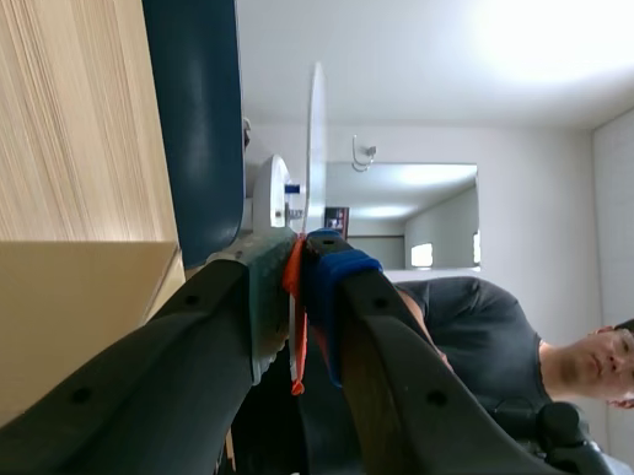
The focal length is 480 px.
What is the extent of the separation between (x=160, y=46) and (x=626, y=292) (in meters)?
2.549

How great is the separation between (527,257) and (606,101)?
2.871ft

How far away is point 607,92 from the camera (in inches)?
84.39

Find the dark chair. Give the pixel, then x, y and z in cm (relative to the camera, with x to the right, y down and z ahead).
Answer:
(192, 88), at (-14.3, -17.1, 55.9)

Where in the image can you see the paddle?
(317,140)

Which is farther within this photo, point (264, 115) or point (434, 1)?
point (264, 115)

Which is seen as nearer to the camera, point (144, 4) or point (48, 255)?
point (48, 255)

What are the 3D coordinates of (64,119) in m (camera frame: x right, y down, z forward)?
(-0.166, -0.078, 0.324)

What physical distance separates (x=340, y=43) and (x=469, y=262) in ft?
4.665

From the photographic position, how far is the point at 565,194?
8.430 ft

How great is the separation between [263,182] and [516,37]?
4.193 feet

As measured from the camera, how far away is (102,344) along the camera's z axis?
6.90 inches

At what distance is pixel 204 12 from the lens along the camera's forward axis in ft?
1.753

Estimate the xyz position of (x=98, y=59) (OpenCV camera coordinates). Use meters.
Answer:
(-0.166, -0.136, 0.373)

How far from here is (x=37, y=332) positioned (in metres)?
0.180

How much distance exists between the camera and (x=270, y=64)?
2.047 m

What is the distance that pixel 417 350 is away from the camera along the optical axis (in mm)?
73

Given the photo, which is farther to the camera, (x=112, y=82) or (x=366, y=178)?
(x=366, y=178)

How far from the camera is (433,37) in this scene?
1775 mm
